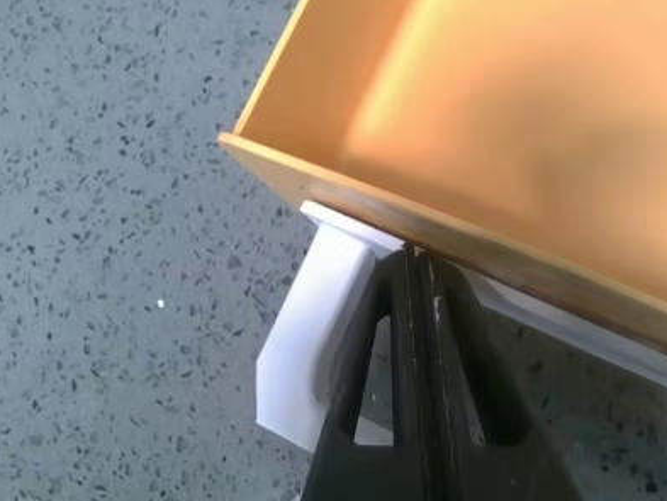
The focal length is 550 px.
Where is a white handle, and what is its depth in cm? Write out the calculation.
Pixel: (338, 262)
Edges: (276, 434), (342, 232)
Apparent size = √((342 - 276)² + (434 - 232)²) = 213 px
True size ≈ 5.4 cm
Distance from the camera = focal length × true size / apparent size = 550 × 5.4 / 213 = 13.9 cm
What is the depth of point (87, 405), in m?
0.181
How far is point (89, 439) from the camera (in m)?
0.179
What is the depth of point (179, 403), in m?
0.177
